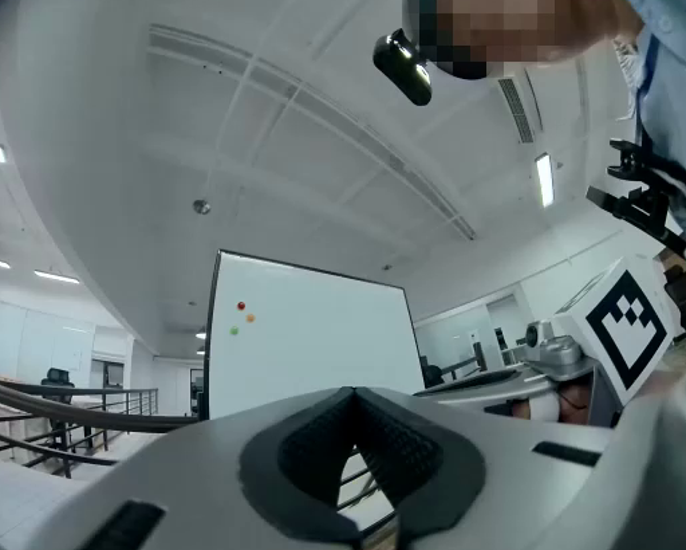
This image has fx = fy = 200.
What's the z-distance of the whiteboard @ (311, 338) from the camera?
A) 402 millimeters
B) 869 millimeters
B)
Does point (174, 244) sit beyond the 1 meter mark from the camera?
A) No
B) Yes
B)
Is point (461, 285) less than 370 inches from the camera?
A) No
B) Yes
B)
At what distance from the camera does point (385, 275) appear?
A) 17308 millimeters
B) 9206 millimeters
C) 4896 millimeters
C)
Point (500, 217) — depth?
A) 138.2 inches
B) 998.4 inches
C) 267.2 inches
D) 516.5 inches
A)
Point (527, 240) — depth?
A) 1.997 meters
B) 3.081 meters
B)
